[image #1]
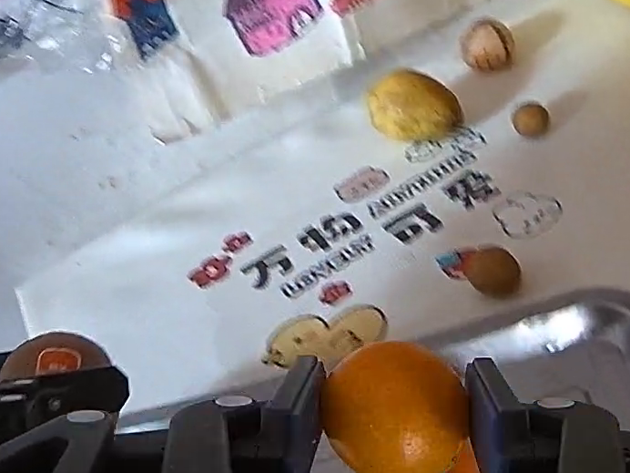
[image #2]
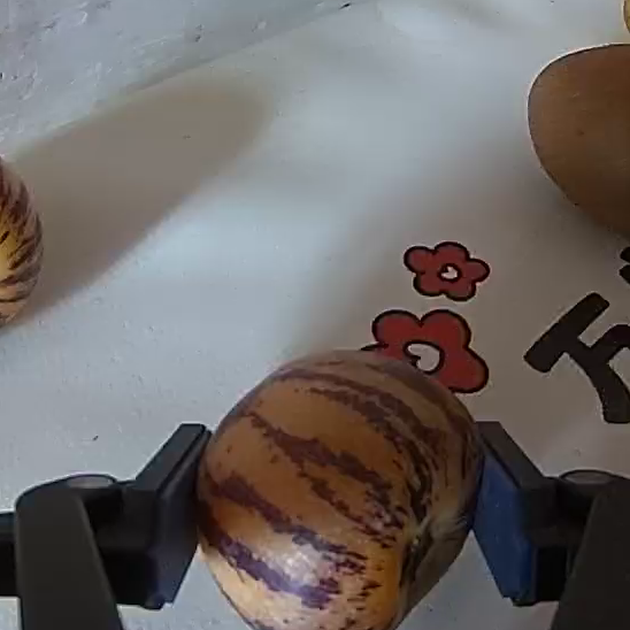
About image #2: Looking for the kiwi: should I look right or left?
Right.
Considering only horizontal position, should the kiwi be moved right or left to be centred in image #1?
Right.
